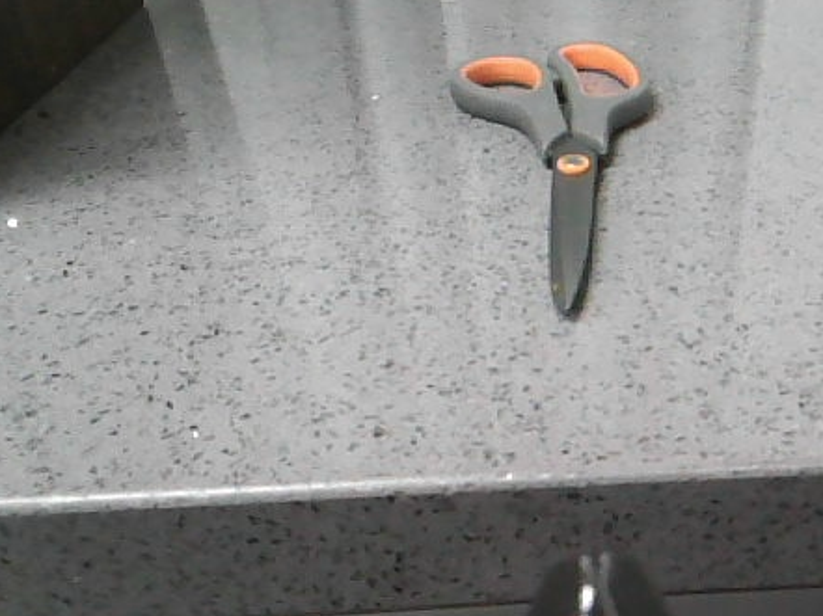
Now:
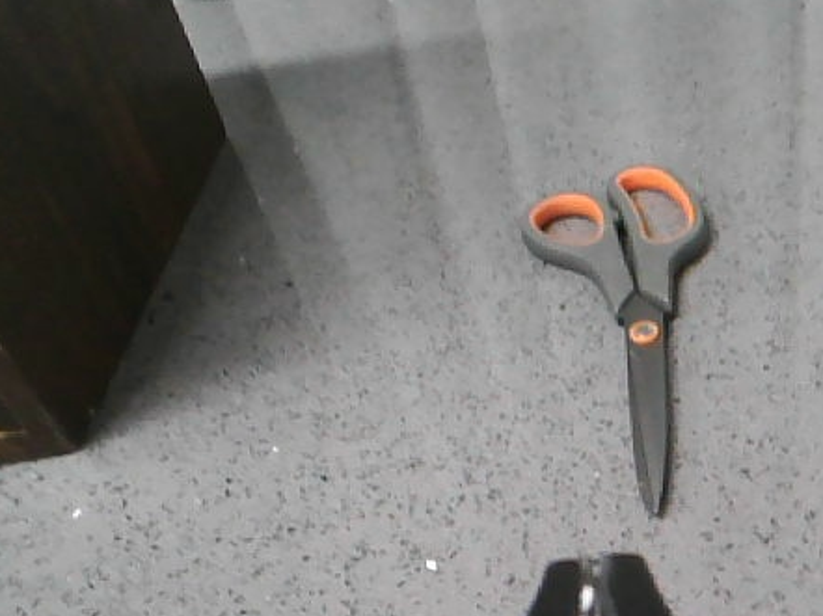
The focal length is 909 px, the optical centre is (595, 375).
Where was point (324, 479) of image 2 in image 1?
[184, 268]
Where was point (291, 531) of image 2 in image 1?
[132, 309]
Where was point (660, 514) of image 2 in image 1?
[571, 318]
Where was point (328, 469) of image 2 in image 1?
[190, 261]
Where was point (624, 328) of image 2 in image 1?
[552, 165]
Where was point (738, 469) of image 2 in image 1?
[665, 287]
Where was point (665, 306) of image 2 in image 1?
[599, 148]
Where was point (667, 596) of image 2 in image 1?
[571, 387]
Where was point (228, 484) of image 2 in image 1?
[67, 266]
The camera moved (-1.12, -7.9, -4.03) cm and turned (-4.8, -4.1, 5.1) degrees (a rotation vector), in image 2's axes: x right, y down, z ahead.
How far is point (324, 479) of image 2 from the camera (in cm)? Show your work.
In image 1: (184, 268)
Lens distortion: small
Without the rotation = (184, 268) rotated by (4.8, 4.1, -5.1) degrees = (245, 228)
Disparity in y = 228 - 479 = -251 px
Pixels from centre = 228 - 375 = -147 px
Depth = (focal length * move down - pixels from centre * move ahead) / disparity = (909 * (-7.9) - (-147) * (-4.03)) / (-251) = (-7181.1 - 592.41) / (-251) = -7773.51 / (-251) = 31.0 cm
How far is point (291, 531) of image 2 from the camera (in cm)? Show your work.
In image 1: (132, 309)
Lens distortion: small
Without the rotation = (132, 309) rotated by (4.8, 4.1, -5.1) degrees = (201, 273)
Disparity in y = 273 - 531 = -258 px
Pixels from centre = 273 - 375 = -102 px
Depth = (focal length * move down - pixels from centre * move ahead) / disparity = (909 * (-7.9) - (-102) * (-4.03)) / (-258) = (-7181.1 - 411.06) / (-258) = -7592.16 / (-258) = 29.4 cm
